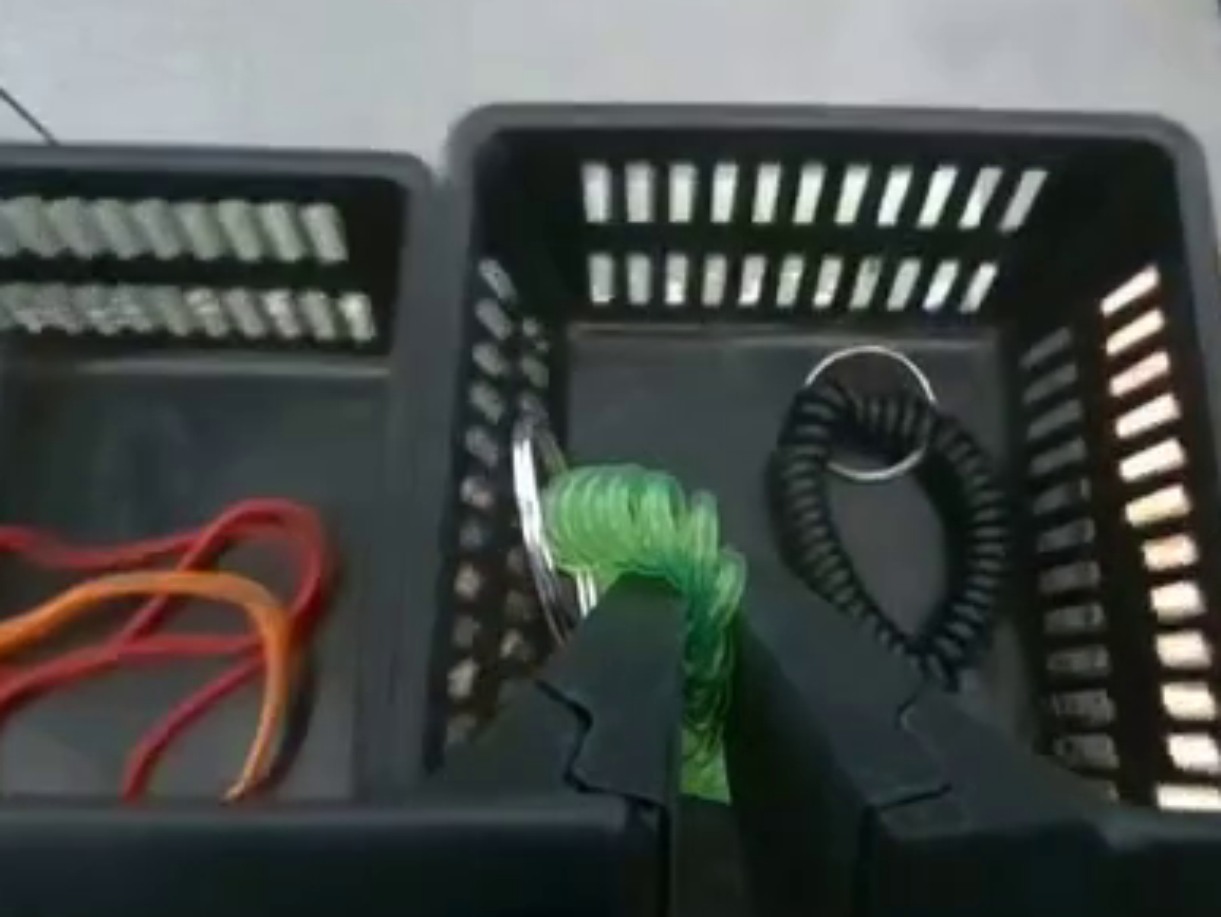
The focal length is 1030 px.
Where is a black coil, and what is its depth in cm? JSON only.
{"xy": [889, 423], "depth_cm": 18.5}
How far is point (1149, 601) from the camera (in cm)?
15.1
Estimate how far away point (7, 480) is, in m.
0.191
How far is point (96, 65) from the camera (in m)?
1.395
